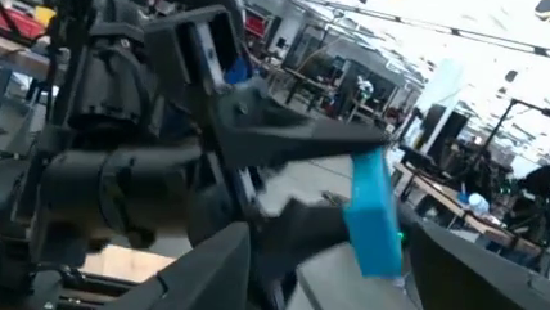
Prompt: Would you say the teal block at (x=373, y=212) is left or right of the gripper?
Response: right

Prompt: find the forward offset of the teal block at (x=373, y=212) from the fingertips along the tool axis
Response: roughly 43 mm

